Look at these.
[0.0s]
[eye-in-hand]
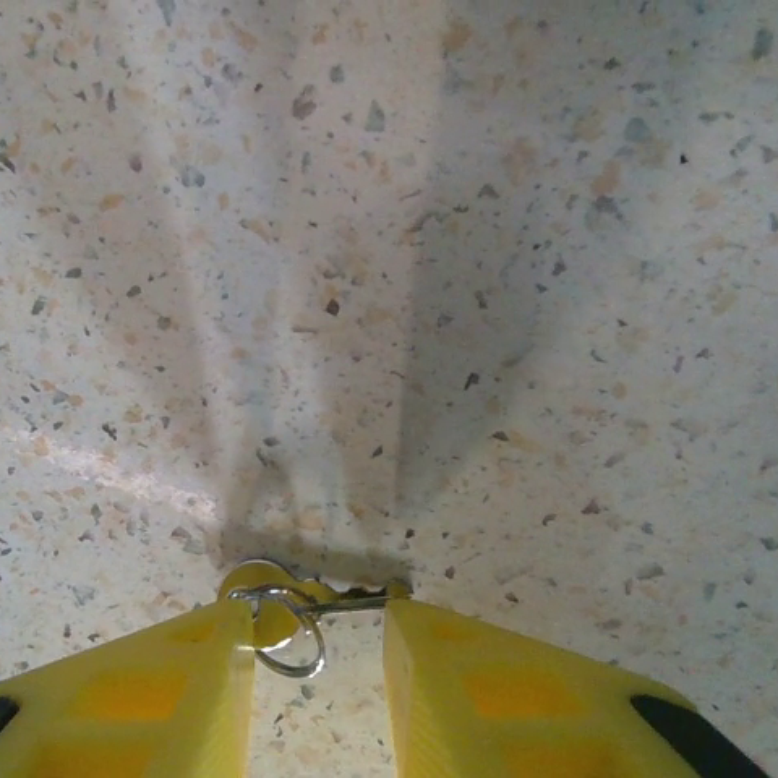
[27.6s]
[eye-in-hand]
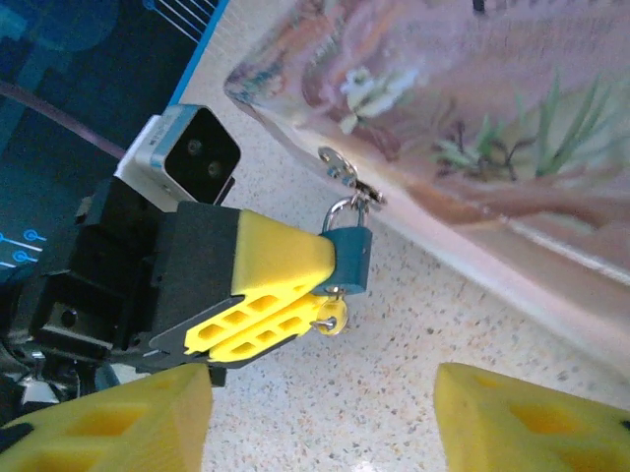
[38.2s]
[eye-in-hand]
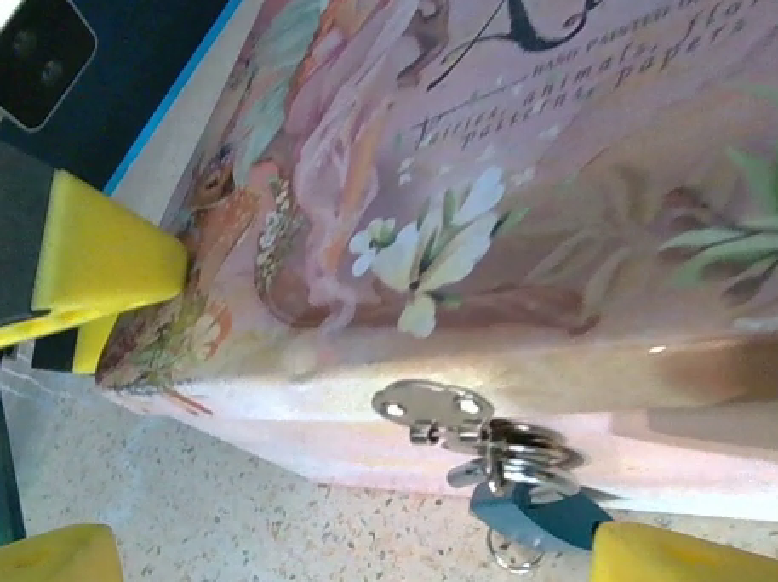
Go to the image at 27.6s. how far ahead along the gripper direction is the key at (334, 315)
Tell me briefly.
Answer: Looks like 57 mm.
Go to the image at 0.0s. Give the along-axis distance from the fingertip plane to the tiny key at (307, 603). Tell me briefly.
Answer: The tiny key at (307, 603) is 7 mm ahead.
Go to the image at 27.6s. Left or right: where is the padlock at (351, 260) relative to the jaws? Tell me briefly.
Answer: Right, as far as I can tell.
